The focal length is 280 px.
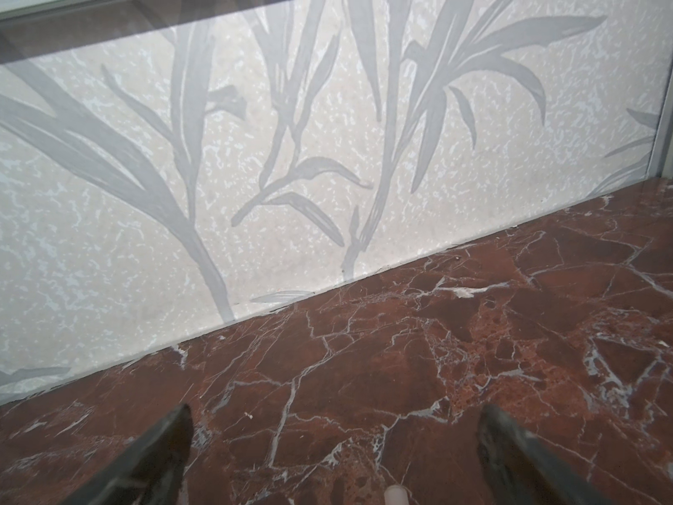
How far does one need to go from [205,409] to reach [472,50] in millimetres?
544

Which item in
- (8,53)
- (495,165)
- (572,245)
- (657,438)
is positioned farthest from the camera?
(495,165)

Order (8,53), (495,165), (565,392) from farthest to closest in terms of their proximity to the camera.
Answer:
(495,165)
(8,53)
(565,392)

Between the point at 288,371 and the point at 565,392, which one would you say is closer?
the point at 565,392

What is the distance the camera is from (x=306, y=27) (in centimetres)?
34.7

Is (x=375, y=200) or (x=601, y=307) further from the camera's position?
(x=375, y=200)

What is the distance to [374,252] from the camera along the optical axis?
474mm

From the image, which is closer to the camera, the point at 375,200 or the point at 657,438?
the point at 657,438

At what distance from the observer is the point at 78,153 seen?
33.5cm

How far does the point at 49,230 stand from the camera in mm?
354

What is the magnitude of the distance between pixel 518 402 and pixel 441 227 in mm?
299

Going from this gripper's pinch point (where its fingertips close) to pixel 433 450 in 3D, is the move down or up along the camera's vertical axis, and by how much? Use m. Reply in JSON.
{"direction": "down", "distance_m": 0.090}

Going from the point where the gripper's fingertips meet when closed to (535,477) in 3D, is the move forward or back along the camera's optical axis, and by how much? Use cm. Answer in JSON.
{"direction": "back", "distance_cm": 2.6}

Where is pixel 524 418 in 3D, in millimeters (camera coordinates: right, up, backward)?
(145, -120, -221)

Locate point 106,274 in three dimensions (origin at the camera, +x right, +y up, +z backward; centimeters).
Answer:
(-32.0, -2.8, -38.9)

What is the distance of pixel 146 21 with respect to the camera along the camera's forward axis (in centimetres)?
30.9

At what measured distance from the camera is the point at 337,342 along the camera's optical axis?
33.6cm

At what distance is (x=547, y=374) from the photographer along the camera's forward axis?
0.246 meters

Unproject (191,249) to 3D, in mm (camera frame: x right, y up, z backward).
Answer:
(-210, 3, -406)

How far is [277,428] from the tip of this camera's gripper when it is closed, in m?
0.201

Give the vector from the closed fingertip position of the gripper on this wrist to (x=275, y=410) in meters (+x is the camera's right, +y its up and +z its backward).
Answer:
(-0.057, -0.094, -0.182)

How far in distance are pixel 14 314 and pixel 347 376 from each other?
1.511 feet

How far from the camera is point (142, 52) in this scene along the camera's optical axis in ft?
1.040

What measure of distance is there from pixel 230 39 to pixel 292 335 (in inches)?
13.46

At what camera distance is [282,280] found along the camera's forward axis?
0.454 meters

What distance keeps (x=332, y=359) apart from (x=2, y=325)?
0.456 metres

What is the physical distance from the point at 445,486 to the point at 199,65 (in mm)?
451
